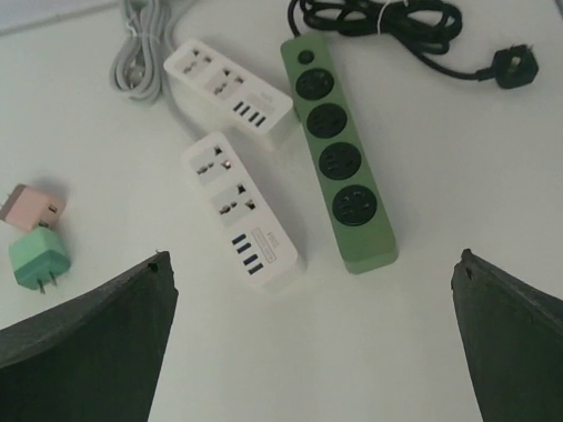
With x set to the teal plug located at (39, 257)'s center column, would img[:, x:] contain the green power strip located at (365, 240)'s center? Yes
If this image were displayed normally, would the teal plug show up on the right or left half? Left
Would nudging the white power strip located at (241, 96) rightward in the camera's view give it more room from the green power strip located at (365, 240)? No
